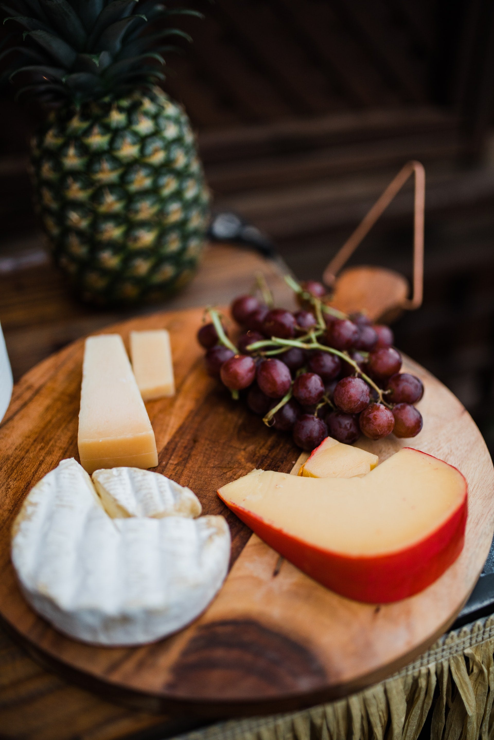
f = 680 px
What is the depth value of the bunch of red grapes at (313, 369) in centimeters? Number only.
44.1
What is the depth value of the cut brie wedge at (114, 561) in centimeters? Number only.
32.7
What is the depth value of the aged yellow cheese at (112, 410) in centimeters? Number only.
41.6
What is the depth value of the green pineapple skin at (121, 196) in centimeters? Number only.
51.2
